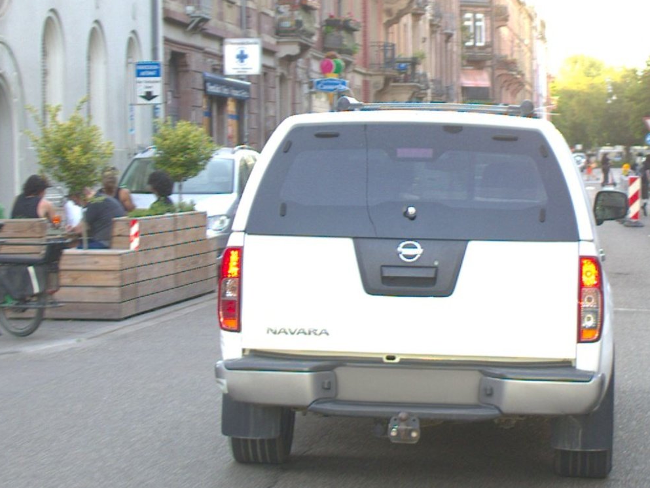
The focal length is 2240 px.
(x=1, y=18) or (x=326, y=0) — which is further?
(x=326, y=0)

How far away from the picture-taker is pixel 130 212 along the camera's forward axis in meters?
22.5

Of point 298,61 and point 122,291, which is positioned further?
point 298,61

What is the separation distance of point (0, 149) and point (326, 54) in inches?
1143

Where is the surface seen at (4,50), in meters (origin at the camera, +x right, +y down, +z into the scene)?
(-4.40, -2.65, 30.73)

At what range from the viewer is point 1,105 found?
30602 mm

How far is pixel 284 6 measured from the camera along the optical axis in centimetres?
5409

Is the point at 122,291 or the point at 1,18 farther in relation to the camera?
the point at 1,18

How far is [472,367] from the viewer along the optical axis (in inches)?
385

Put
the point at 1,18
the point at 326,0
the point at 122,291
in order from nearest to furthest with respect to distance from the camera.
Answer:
1. the point at 122,291
2. the point at 1,18
3. the point at 326,0

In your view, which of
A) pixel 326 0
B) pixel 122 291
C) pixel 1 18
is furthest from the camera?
pixel 326 0

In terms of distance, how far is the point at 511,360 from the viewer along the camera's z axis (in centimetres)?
971

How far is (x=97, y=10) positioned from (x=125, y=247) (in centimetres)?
1616

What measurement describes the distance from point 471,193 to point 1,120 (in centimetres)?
2010

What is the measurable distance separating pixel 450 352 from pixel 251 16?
41455mm

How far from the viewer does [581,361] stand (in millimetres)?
9633

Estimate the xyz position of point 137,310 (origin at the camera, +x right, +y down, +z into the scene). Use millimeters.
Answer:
(-1704, 592, 20355)

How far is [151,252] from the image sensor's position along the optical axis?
2097 centimetres

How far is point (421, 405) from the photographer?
9.76 metres

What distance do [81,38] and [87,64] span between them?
43 centimetres

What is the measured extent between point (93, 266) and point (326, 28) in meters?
38.2

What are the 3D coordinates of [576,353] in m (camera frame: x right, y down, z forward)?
(1.08, 0.47, 9.66)

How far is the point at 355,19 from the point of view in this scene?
66.1 meters
